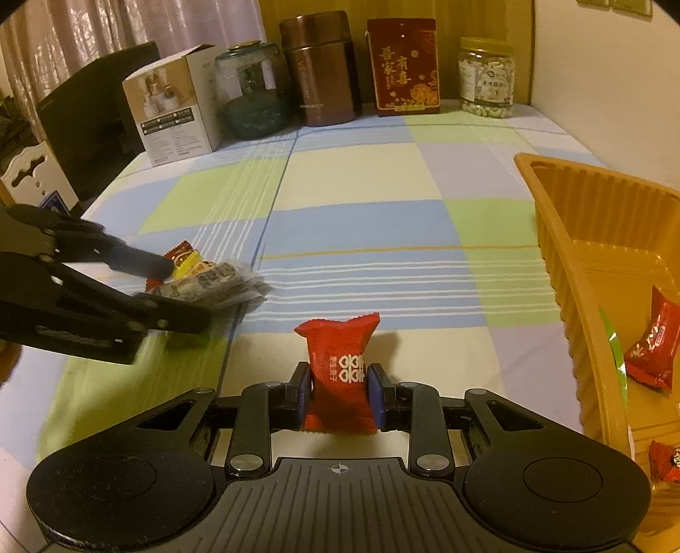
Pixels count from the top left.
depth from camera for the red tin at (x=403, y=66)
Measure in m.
0.396
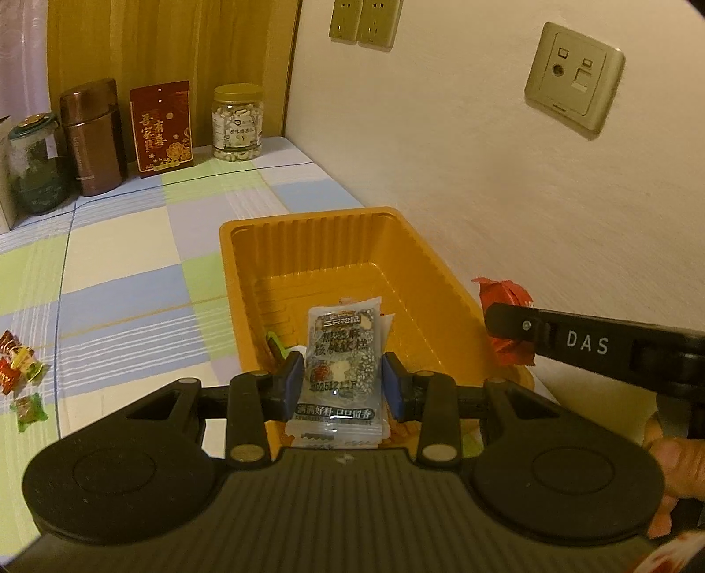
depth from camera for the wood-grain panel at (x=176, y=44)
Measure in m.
0.443
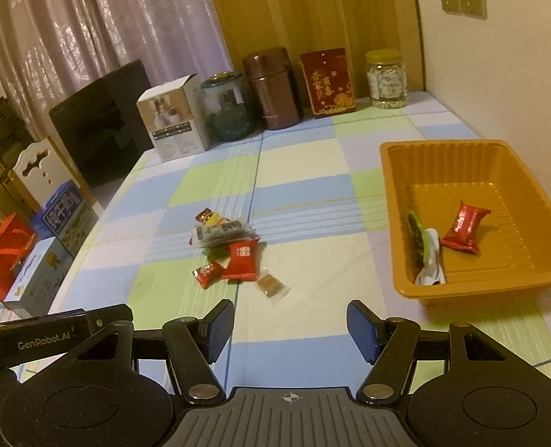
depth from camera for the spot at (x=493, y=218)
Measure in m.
0.334
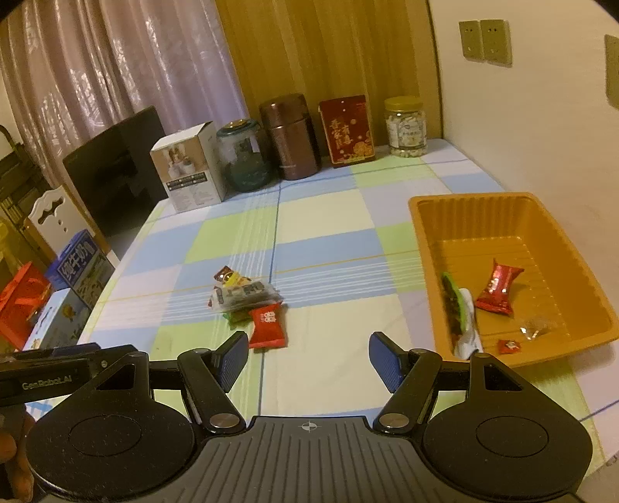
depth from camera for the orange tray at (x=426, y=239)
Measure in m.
0.324
